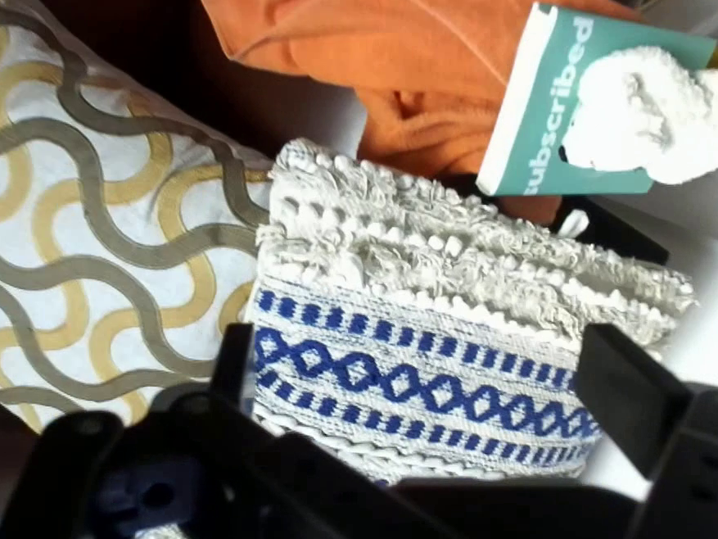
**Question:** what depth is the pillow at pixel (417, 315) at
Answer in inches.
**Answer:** 20.5 inches

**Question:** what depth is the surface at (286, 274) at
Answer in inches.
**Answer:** 19.3 inches

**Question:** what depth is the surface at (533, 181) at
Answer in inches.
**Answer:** 22.3 inches

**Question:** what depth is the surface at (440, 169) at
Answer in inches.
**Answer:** 22.3 inches

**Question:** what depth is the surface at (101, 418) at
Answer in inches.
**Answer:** 4.1 inches

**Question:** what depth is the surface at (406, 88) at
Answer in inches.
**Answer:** 21.4 inches

